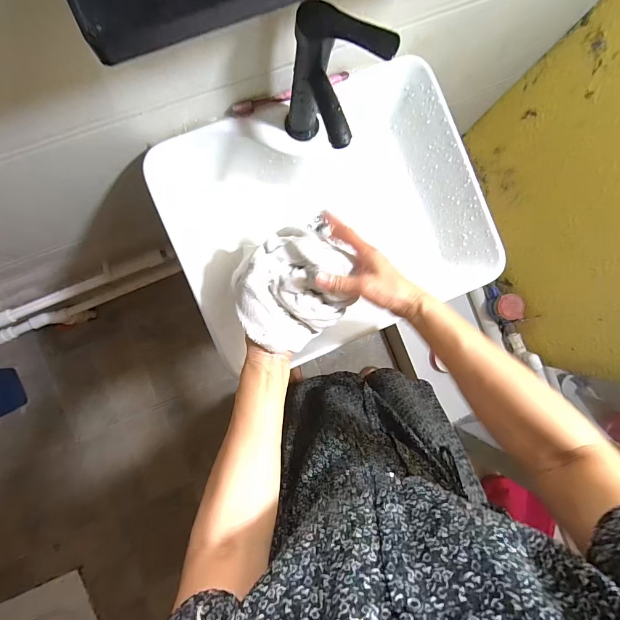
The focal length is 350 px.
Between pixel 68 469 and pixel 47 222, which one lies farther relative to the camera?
pixel 68 469

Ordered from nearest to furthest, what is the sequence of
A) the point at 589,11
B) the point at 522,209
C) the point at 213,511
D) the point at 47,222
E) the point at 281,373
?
the point at 213,511 < the point at 281,373 < the point at 47,222 < the point at 589,11 < the point at 522,209

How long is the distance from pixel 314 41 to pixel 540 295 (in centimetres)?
100.5

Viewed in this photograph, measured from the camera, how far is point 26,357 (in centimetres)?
122.4

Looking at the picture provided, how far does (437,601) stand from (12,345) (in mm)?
1479

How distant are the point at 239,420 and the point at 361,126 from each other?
56.7cm

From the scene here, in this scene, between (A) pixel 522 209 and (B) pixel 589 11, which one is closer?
(B) pixel 589 11

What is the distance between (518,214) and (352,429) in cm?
85.5

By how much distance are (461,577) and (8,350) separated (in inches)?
59.09

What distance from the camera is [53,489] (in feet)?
4.160

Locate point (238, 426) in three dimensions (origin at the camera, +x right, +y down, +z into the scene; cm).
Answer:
(-8.2, 13.4, 39.8)

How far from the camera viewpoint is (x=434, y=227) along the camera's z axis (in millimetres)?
636

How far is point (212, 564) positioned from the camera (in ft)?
1.016

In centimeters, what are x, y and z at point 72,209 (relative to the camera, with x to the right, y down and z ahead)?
(-39.5, -16.8, 57.7)

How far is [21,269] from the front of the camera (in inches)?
28.41

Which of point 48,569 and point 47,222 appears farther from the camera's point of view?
point 48,569

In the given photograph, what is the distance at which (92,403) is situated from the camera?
4.155 ft

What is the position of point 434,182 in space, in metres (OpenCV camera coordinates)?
(0.217, -0.222, 0.606)

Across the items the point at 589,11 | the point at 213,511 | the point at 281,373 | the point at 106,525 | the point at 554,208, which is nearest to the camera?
the point at 213,511

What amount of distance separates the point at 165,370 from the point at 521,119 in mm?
1399

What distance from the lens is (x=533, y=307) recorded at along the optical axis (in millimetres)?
1084

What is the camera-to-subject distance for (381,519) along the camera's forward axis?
0.281m

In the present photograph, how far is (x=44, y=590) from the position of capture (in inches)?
51.69
